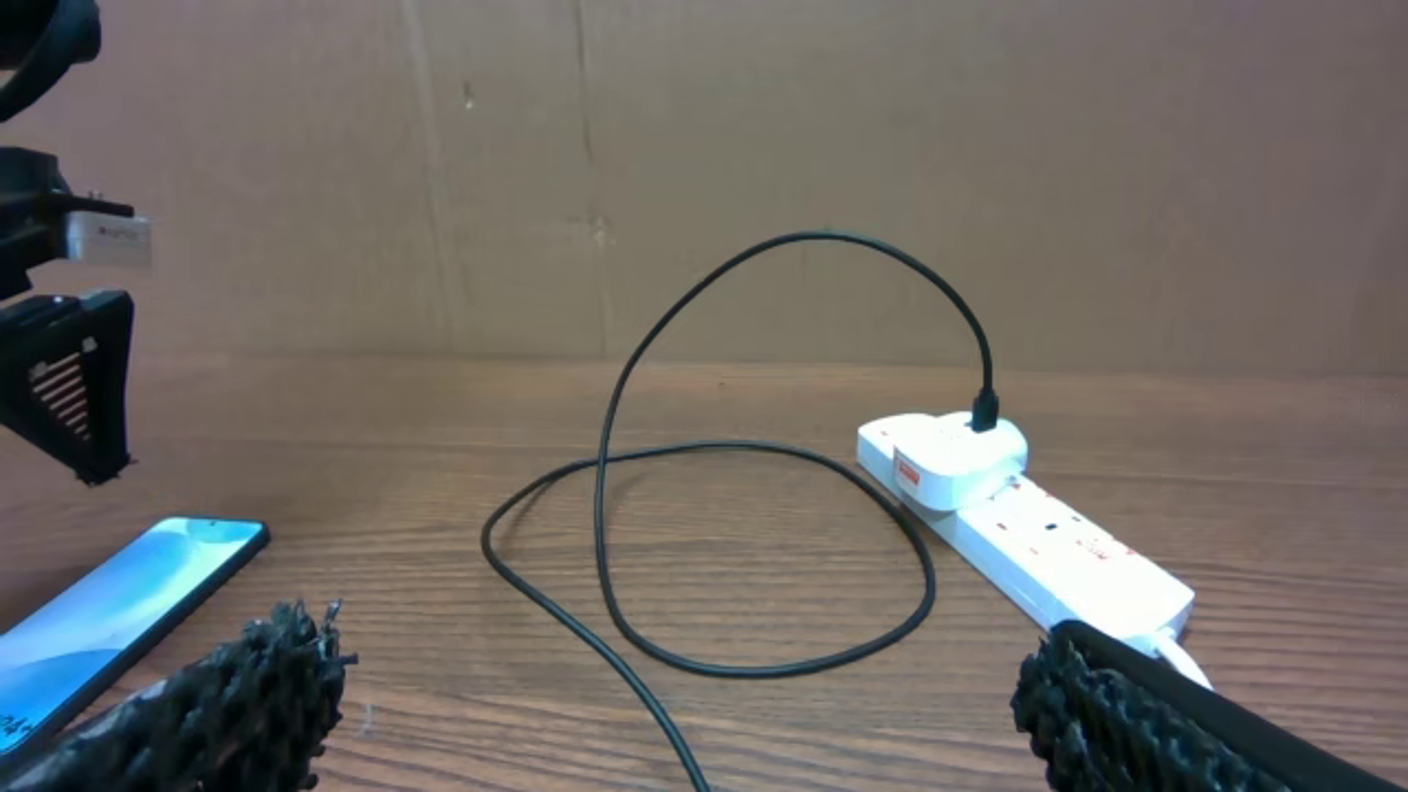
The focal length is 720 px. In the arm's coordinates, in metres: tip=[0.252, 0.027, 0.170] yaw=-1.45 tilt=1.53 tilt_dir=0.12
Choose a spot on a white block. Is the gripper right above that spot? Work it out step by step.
White block: at (942, 458)
Where the gripper would land: below the picture
Error right in the picture ≈ 0.125 m
Error up in the picture ≈ 0.255 m
Picture right, in the arm's axes = (cos(yaw), sin(yaw)) = (cos(-1.45), sin(-1.45)) = (0.121, -0.993)
Picture up, in the arm's axes = (-sin(yaw), cos(yaw)) = (0.993, 0.121)
Move = error right * picture right + error up * picture up = 0.125 * (0.121, -0.993) + 0.255 * (0.993, 0.121) = (0.268, -0.093) m
New position = tip + move = (0.252, 0.027) + (0.268, -0.093) = (0.520, -0.066) m
Distance to move = sqrt(0.268^2 + (-0.093)^2) = 0.284 m
Lined up (within 0.02 m)? 0.284 >= 0.02, so no
